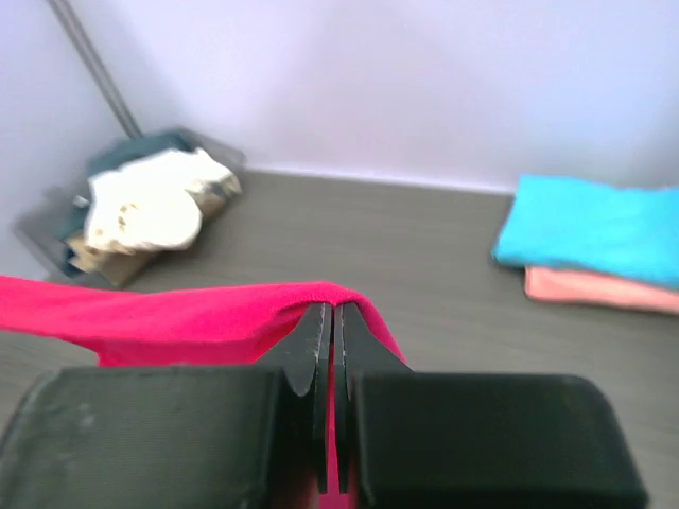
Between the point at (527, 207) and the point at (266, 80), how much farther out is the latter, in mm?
145 mm

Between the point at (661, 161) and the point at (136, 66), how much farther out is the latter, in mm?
231 mm

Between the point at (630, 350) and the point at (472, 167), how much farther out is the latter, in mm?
254 mm

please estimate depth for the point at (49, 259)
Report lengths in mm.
872 mm

